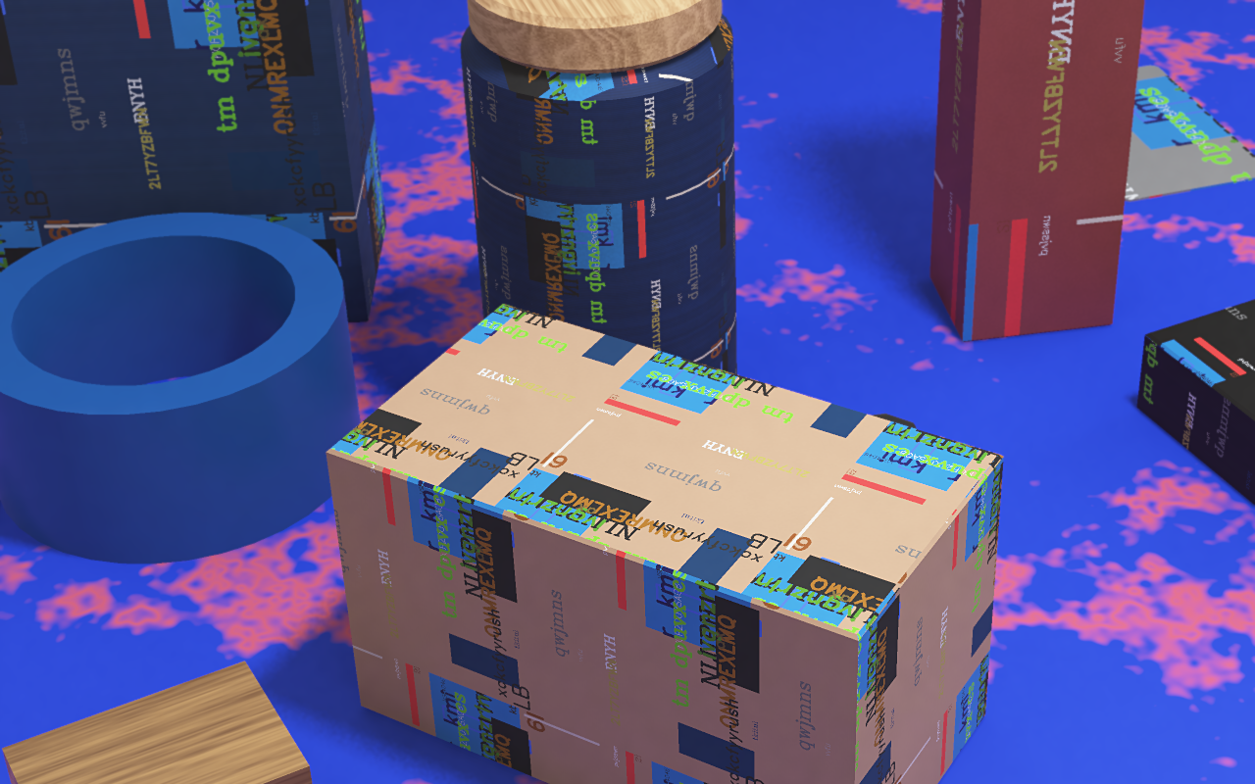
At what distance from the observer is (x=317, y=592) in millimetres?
583

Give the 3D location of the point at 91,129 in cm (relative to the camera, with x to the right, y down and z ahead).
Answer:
(-15.5, -7.6, 65.2)

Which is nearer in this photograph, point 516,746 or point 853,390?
point 516,746

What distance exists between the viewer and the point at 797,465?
491mm

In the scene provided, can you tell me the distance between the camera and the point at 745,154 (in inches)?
30.28

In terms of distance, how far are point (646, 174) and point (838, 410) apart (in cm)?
9.5

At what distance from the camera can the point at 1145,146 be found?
762mm

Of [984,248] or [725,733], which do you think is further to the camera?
[984,248]

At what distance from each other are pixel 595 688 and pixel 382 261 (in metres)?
0.259

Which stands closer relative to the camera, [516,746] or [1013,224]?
[516,746]

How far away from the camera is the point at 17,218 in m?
0.669

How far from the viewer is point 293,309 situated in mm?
607

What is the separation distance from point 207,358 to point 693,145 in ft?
0.578

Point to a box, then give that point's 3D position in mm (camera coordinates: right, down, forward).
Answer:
(663, 568), at (7, 36, 464)

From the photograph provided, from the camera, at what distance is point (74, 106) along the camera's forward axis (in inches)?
25.52

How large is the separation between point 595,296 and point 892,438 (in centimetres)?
11.6

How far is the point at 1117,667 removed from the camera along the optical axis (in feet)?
1.798

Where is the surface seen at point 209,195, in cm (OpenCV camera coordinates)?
(-12.3, -5.8, 66.4)
